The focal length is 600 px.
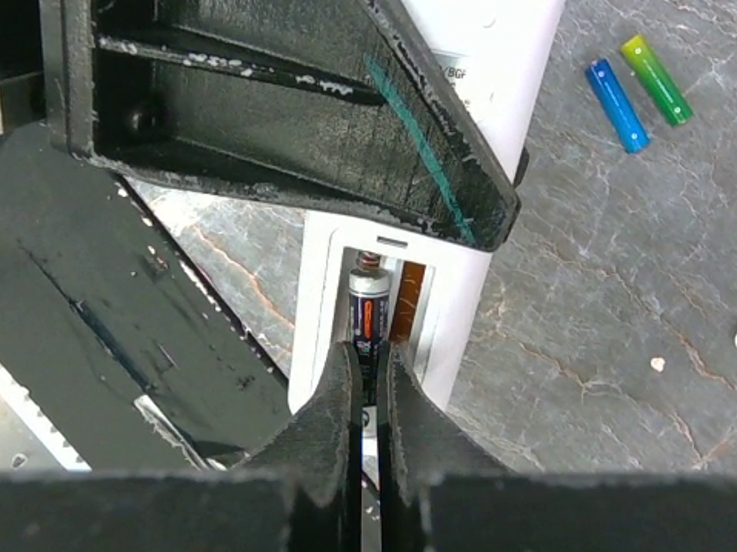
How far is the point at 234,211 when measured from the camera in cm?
29.6

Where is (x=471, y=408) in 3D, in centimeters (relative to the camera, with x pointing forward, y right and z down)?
(29.9, 5.2, 6.6)

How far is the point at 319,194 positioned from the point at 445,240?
0.086 ft

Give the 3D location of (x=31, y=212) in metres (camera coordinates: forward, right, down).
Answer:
(0.305, -0.170, -0.032)

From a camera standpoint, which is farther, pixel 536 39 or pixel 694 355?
pixel 694 355

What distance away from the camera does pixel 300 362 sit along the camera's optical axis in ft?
0.507

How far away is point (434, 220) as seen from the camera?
11.7 centimetres

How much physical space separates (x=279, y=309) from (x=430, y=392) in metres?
0.170

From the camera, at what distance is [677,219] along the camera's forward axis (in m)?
0.274

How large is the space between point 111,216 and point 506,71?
9.73 inches

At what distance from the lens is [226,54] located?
105 mm

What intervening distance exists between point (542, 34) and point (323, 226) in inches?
2.31

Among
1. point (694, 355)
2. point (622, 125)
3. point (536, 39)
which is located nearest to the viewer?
point (536, 39)

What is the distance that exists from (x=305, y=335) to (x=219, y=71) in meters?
0.069

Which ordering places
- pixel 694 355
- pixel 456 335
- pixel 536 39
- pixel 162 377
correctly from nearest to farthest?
pixel 536 39 < pixel 456 335 < pixel 694 355 < pixel 162 377

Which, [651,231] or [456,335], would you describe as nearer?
[456,335]

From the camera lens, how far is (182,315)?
0.307m

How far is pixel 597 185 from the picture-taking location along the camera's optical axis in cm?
27.6

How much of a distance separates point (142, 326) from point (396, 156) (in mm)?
236

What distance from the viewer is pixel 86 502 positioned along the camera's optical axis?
0.109 feet

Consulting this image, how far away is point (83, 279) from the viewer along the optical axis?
30.8 centimetres

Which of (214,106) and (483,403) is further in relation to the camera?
(483,403)

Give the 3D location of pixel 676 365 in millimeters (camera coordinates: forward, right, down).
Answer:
(285, 148, 43)
